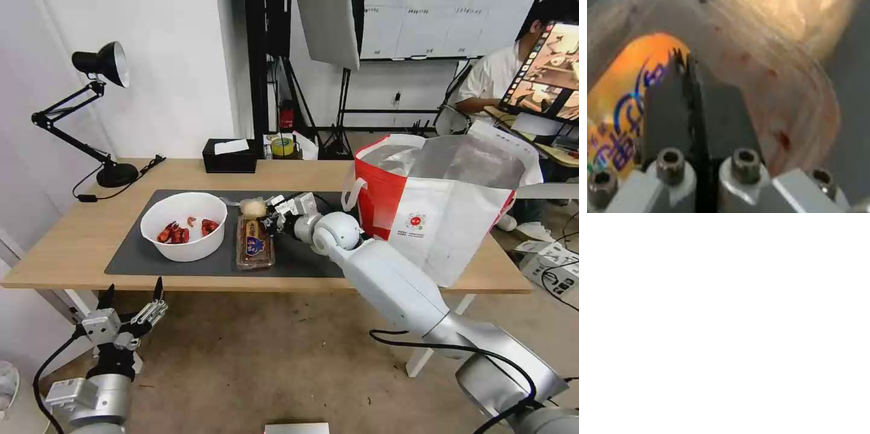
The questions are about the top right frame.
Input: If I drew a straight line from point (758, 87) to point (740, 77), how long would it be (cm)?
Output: 0.9 cm.
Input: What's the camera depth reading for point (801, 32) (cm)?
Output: 17.2 cm.
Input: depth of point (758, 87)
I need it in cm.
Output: 16.1 cm.
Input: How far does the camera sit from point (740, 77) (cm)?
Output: 16.0 cm.
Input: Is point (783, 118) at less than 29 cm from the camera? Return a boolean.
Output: True
